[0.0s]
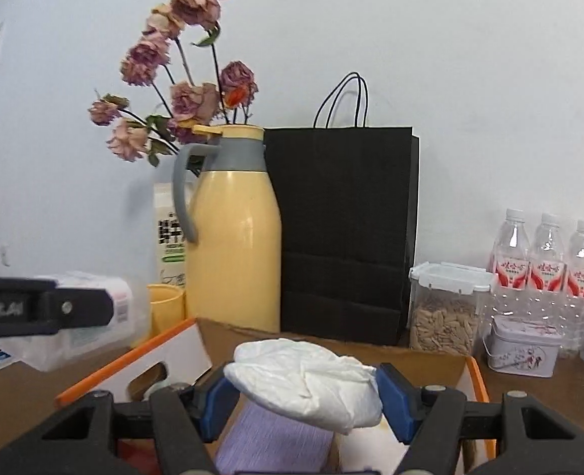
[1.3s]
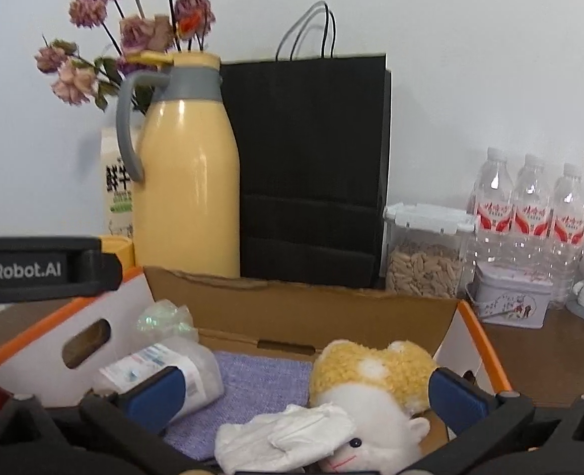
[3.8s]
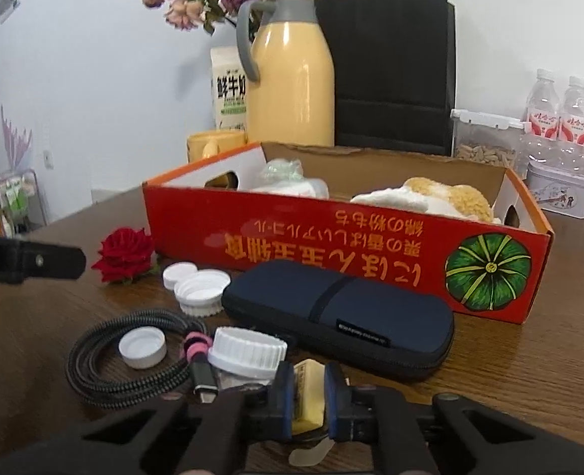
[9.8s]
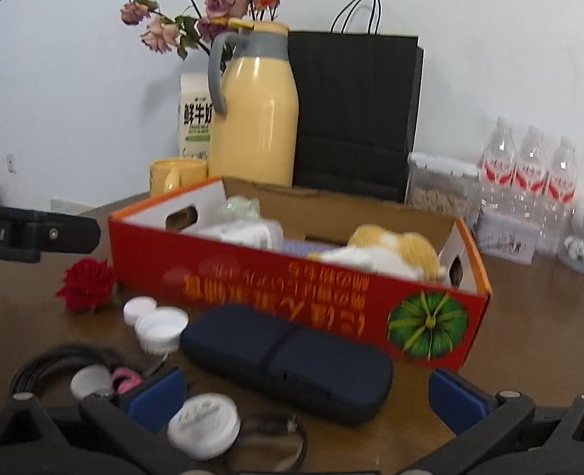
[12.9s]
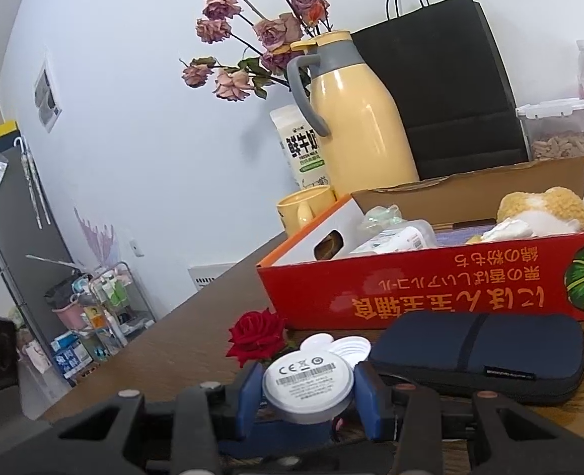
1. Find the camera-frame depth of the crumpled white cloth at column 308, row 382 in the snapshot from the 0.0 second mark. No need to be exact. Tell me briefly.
12 centimeters.
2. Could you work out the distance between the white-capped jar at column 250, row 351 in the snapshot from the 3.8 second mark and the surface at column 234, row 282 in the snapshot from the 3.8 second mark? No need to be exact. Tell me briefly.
Approximately 9 centimeters.
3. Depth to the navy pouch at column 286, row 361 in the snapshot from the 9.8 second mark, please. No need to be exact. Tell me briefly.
Roughly 21 centimeters from the viewpoint.
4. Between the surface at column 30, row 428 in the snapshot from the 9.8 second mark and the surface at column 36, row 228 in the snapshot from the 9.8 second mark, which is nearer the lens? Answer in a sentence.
The surface at column 30, row 428 in the snapshot from the 9.8 second mark is the nearer one.
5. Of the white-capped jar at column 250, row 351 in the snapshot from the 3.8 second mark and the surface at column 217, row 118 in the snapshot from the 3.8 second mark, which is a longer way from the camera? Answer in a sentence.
The surface at column 217, row 118 in the snapshot from the 3.8 second mark is deeper.
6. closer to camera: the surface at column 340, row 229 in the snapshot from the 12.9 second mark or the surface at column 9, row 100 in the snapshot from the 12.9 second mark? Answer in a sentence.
Pretty sure it's the surface at column 340, row 229 in the snapshot from the 12.9 second mark.
